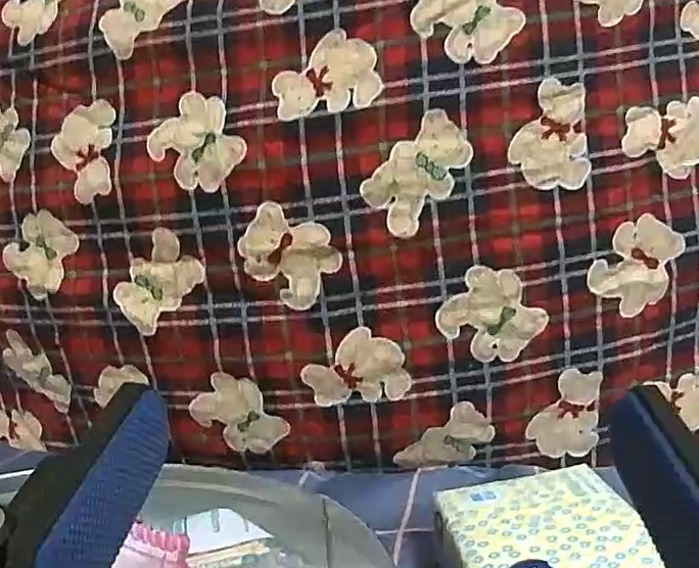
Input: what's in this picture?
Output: a red and navy plaid fabric covered in cream teddy bears, with a clear round container and a pale patterned box in front of it, seen between two blue and black gripper fingers.
Input: So is the point at x=370, y=548 further from the camera than 0.5 meters, would you say? True or false?
Output: False.
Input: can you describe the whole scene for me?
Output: most of the view is a plaid cloth printed with cream teddy bears wearing red or green bows. along the bottom there's a clear round container with something pink inside on the left, and a pale yellow box with a small blue-green pattern on the right, by a blue checked cloth. the gripper's two blue and black fingers poke in from the lower corners.
Input: From where this photo was taken, how far away is point x=527, y=456, in meters?
Output: Roughly 0.456 meters.
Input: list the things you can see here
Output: a teddy bear plaid fabric, a blue checked cloth, a clear round container with a pink item in it, a pale yellow patterned box and two gripper fingers.
Input: What distance separates point x=109, y=298 from the camera, in meters?
Output: Roughly 0.457 meters.
